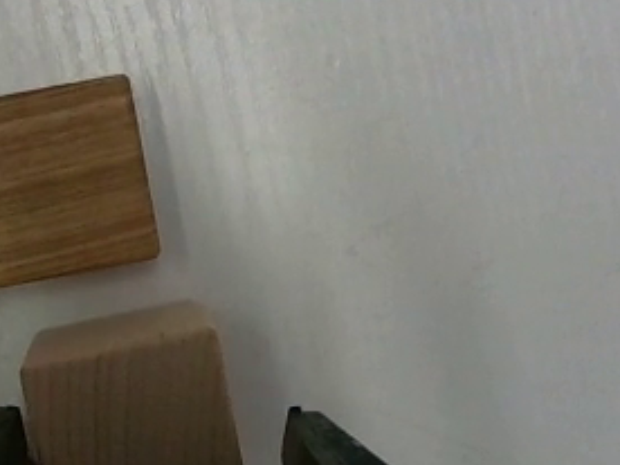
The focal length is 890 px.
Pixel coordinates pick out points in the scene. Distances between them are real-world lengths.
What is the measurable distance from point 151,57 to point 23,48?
0.02 metres

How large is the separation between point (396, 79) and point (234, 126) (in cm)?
3.0

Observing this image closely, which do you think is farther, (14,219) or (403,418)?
(403,418)

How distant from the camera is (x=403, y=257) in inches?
6.48

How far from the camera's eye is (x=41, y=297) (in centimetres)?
15.0

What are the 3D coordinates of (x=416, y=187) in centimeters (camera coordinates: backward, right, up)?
(-16.4, 1.8, 0.8)

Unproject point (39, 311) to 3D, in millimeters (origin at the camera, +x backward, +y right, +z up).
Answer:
(-150, -47, -14)

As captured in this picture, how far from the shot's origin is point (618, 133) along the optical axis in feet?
0.56

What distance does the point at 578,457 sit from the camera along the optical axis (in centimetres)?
17.5

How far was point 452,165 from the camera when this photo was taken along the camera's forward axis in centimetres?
16.5

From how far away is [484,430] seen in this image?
17.1 centimetres

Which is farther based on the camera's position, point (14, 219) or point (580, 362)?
point (580, 362)

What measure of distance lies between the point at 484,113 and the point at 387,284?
34 millimetres

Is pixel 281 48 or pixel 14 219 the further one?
pixel 281 48

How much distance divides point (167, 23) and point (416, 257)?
0.06 metres

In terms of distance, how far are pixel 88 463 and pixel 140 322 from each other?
26 millimetres

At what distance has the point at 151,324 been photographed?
139 millimetres

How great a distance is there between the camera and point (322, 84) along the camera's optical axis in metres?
0.16

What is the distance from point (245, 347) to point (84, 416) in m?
0.04

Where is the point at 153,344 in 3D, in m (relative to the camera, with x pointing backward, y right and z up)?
(-0.127, -0.023, -0.016)

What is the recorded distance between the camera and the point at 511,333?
0.17 m
